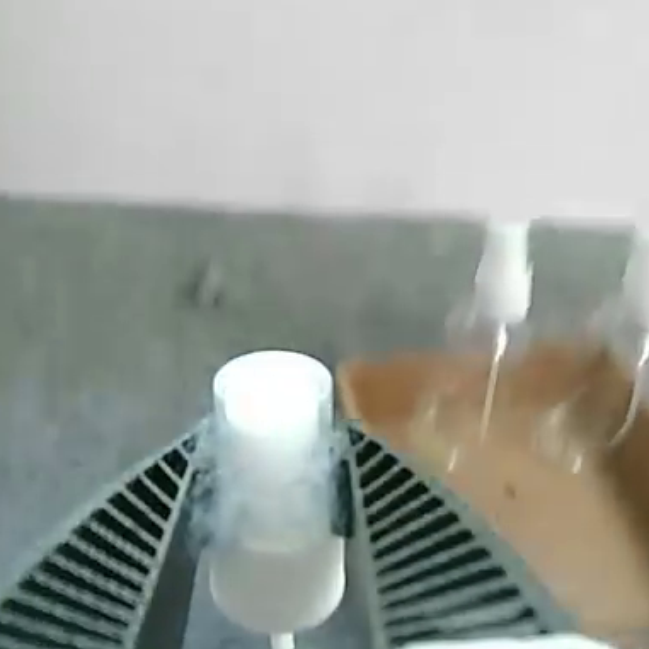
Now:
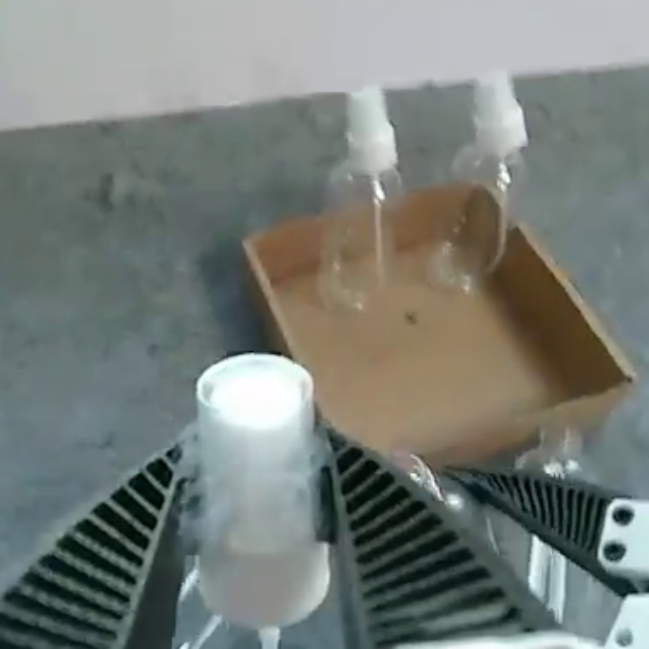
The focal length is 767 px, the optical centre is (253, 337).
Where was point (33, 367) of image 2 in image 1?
[85, 462]
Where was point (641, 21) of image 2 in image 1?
out of view
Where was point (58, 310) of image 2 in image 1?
[125, 405]
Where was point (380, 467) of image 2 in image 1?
on the gripper
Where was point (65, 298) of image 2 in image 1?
[134, 393]
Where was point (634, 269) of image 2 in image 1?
out of view
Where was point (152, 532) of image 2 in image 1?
on the gripper
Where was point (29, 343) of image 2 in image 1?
[87, 434]
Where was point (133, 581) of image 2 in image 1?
on the gripper
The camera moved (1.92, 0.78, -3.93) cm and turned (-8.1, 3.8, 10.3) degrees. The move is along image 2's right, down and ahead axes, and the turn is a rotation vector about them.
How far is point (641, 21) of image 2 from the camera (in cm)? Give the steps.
Match in image 1: out of view, so can't triangulate
Depth ≈ 55.4 cm
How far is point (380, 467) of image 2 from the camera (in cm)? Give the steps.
Match in image 1: it moves with the camera, so can't triangulate
Depth ≈ 11.5 cm
